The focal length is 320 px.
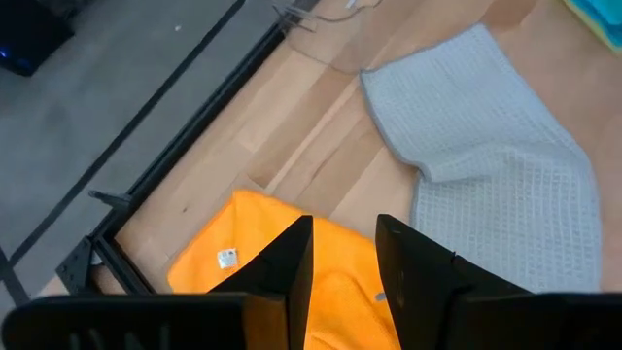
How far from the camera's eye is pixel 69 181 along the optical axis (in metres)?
1.782

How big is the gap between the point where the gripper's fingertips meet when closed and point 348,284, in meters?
0.235

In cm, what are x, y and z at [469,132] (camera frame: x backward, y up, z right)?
(-37.2, 5.4, 18.5)

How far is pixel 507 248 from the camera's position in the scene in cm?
31.8

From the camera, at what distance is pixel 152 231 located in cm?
43.7

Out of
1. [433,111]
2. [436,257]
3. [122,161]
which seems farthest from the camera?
[122,161]

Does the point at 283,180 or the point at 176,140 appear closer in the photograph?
the point at 283,180

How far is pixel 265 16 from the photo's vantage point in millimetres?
1822

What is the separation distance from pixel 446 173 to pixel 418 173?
0.031m

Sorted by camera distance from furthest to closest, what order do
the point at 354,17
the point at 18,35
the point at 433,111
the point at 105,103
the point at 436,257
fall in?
the point at 18,35 > the point at 105,103 > the point at 433,111 > the point at 354,17 > the point at 436,257

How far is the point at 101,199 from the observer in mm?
449

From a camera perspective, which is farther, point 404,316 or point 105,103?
point 105,103

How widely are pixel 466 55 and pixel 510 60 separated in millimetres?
52

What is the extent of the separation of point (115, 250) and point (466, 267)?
0.476 m

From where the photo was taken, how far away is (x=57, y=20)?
2265 millimetres

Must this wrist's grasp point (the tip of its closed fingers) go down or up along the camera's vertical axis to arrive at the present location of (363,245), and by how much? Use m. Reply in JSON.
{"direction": "down", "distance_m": 0.054}

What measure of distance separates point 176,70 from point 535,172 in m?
1.969

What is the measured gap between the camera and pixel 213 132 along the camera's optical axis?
18.59 inches

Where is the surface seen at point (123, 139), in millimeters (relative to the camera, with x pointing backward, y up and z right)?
(-1787, 219, -1087)

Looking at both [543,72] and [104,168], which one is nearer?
[543,72]

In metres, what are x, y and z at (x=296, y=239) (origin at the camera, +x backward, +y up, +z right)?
(-0.085, -0.017, -0.005)

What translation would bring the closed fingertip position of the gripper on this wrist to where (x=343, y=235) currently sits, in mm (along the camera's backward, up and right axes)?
(-242, -46, 23)

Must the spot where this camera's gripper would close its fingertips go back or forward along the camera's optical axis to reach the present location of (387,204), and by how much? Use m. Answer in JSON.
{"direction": "forward", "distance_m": 0.257}

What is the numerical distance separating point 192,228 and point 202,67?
163.8cm

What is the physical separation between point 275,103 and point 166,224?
230 millimetres

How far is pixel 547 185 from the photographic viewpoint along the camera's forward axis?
12.97 inches

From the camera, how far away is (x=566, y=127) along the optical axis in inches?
13.63
